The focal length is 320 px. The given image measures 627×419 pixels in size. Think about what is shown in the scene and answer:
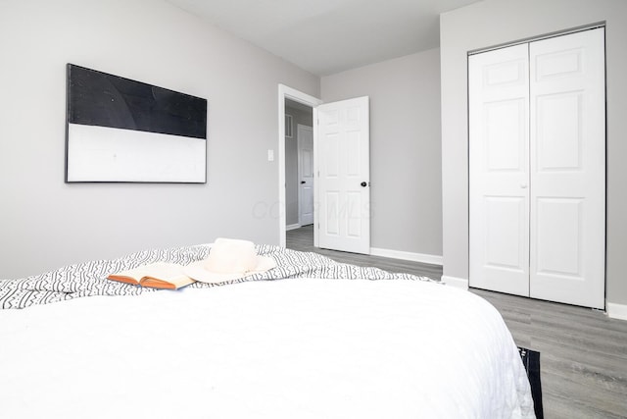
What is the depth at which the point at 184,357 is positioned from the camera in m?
0.59

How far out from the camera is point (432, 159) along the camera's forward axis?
3.85 metres

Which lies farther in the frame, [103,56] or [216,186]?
[216,186]

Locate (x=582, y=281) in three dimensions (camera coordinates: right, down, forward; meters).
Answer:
(2.06, 0.55, 2.46)

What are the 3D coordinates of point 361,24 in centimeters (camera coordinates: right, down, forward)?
(47, -182, 316)

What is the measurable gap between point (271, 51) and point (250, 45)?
32cm

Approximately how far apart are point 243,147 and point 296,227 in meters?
3.56

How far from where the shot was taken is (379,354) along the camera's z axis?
595 millimetres

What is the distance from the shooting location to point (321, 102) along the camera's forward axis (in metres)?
4.67

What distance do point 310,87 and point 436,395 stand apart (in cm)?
442

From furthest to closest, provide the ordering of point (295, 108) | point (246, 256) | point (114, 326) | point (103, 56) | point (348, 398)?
point (295, 108), point (103, 56), point (246, 256), point (114, 326), point (348, 398)

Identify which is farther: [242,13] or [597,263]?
[242,13]

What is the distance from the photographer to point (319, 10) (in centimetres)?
289

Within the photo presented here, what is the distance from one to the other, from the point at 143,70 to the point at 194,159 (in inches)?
31.0

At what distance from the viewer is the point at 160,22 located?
2.64 meters

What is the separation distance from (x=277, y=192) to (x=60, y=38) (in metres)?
2.34

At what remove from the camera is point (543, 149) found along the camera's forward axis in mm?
2580

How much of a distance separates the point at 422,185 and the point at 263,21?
2.51m

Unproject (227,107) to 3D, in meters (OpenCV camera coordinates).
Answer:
(-0.87, -1.03, 3.26)

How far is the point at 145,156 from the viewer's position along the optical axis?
2.53 meters

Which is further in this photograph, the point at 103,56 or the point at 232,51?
the point at 232,51

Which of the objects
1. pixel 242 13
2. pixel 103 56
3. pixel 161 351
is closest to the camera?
pixel 161 351

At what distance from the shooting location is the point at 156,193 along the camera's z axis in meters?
2.65
